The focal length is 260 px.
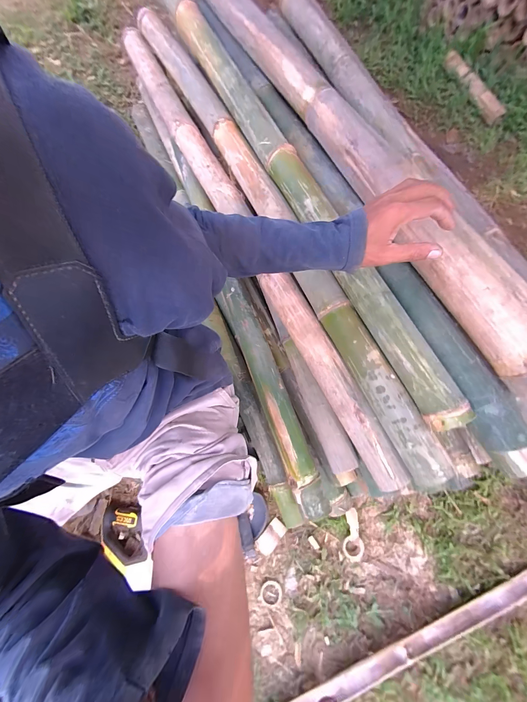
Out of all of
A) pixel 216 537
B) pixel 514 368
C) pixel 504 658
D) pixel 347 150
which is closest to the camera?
pixel 216 537

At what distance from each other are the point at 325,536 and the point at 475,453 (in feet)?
1.356

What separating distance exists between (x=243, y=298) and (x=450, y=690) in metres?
1.002

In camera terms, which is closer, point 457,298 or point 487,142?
point 457,298

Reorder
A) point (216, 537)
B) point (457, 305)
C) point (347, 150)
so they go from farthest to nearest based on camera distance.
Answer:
1. point (347, 150)
2. point (457, 305)
3. point (216, 537)

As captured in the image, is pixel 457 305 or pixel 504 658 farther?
pixel 504 658

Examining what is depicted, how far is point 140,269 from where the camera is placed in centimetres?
15.0

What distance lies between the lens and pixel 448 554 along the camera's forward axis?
64.6 centimetres

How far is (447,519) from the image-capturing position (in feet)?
2.201

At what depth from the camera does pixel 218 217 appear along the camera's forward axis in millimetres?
369

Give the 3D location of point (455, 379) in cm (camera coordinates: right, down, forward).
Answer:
(33.0, 4.9, 45.1)

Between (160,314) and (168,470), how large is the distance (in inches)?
11.32

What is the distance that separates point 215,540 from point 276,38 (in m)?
1.025

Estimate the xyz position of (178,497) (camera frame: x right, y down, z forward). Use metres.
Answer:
(-0.110, 0.190, 0.340)

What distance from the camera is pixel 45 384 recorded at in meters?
0.153

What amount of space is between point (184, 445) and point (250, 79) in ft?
2.994

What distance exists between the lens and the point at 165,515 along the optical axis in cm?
33.8

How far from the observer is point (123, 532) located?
0.646 metres

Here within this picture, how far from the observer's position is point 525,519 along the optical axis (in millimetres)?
668

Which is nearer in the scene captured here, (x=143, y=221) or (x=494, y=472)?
(x=143, y=221)

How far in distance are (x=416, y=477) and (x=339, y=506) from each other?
240mm

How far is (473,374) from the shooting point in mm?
442

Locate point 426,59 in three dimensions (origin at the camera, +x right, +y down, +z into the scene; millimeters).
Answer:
(664, -1188, 1070)
